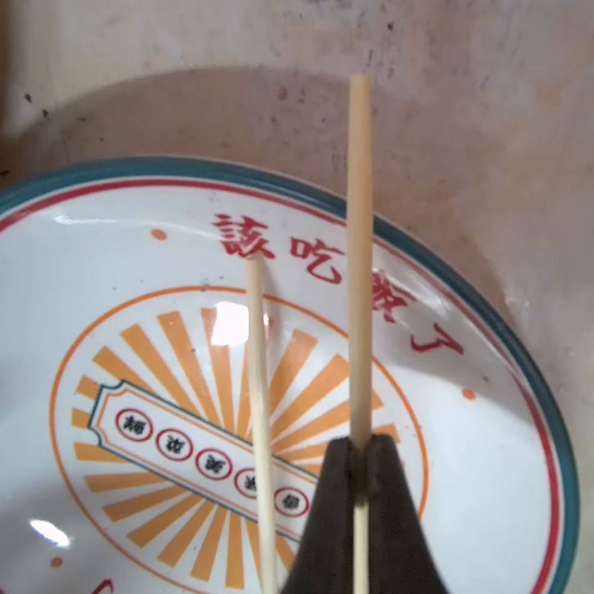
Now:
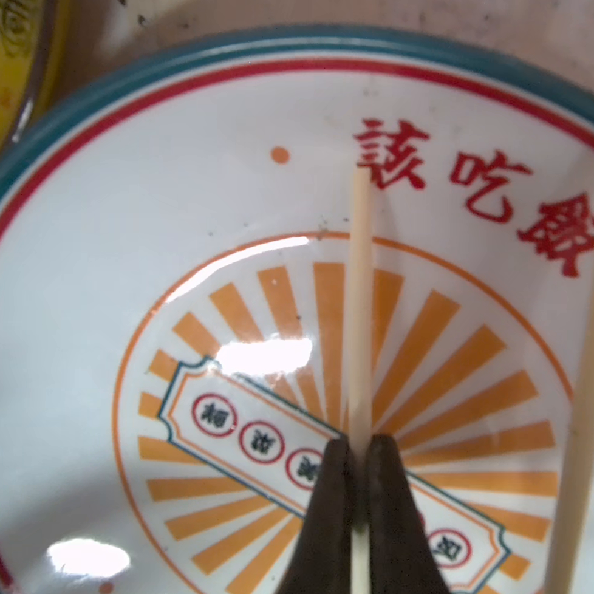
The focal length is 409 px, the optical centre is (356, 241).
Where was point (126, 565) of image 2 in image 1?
[72, 542]
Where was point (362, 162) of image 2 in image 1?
[224, 240]
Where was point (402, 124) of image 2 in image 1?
[245, 218]
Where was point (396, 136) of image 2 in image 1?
[243, 225]
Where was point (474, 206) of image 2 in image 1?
[313, 271]
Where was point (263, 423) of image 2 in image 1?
[174, 430]
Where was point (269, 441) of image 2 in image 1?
[180, 443]
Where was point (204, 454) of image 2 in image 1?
[129, 454]
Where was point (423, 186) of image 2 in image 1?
[273, 256]
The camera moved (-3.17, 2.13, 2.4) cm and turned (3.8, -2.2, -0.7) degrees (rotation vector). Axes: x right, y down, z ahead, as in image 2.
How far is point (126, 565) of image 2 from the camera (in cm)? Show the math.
In image 1: (72, 542)
Lens distortion: small, but non-square pixels can throw off triangulation
Depth ≈ 12.6 cm
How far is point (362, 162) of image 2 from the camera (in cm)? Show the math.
In image 1: (224, 240)
Lens distortion: small
With the camera's turn undone = (224, 240) rotated by (-3.8, 2.2, 0.7) degrees = (241, 266)
Shift in x = 241 - 362 = -121 px
Pixels from centre = 241 - 356 = -115 px
Depth = (focal length × move right - pixels from centre × move ahead) / shift = (409 × (-3.17) - (-115) × 2.4) / (-121) = (-1296.53 - (-276)) / (-121) = -1020.53 / (-121) = 8.4 cm
